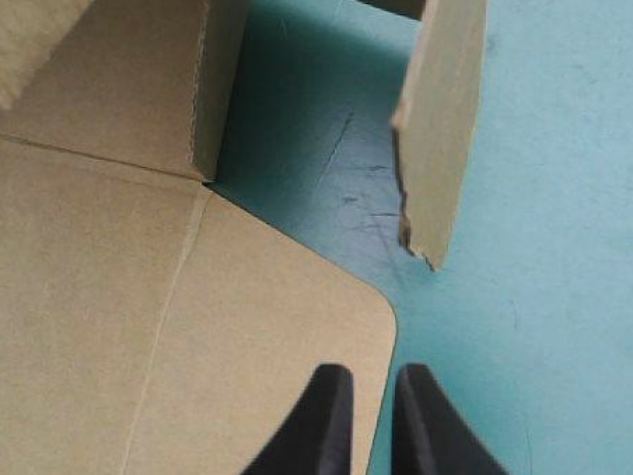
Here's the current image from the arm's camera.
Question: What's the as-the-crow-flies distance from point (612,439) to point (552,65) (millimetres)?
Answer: ~159 millimetres

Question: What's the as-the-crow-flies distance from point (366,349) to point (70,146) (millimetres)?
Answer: ~163 millimetres

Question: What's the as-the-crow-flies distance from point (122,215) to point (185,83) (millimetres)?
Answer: ~66 millimetres

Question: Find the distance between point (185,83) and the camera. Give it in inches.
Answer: ~12.6 inches

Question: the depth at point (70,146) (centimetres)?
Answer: ~32.5 centimetres

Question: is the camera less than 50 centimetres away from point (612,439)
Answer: yep

